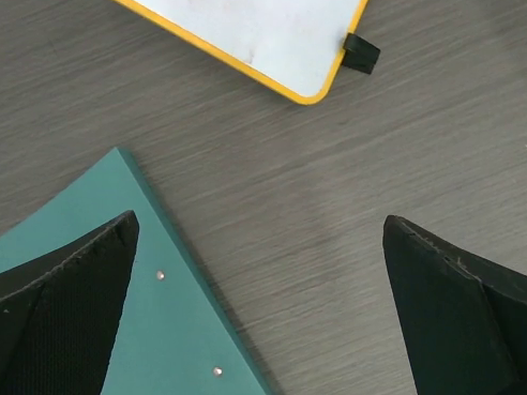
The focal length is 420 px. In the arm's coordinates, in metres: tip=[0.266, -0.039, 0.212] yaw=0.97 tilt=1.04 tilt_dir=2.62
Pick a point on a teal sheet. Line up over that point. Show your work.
Teal sheet: at (157, 337)
Going straight down, the gripper lands at: (299, 226)
Error right in the image ≈ -0.112 m
Error up in the image ≈ -0.088 m
Image right, in the arm's axes = (cos(yaw), sin(yaw)) = (cos(0.97), sin(0.97)) = (0.565, 0.825)
Image up, in the arm's axes = (-sin(yaw), cos(yaw)) = (-0.825, 0.565)
Move = error right × image right + error up × image up = -0.112 × (0.565, 0.825) + (-0.088) × (-0.825, 0.565) = (0.009, -0.142) m
Goal = tip + move = (0.266, -0.039) + (0.009, -0.142) = (0.275, -0.181) m
Length of the move = √(0.009² + (-0.142)²) = 0.142 m
Lined up to begin with (within 0.02 m)? 0.142 ≥ 0.02, so no
